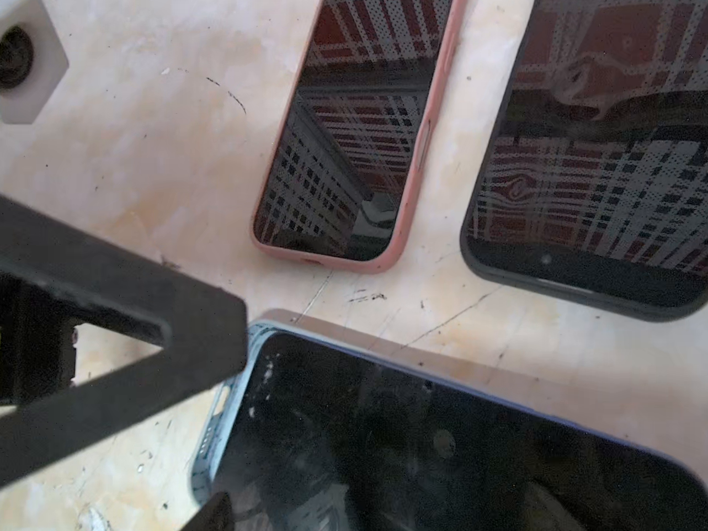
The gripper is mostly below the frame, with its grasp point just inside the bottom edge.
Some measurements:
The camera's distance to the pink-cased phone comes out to 14 cm.
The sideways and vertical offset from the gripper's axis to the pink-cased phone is 0 cm to the right and 4 cm up.
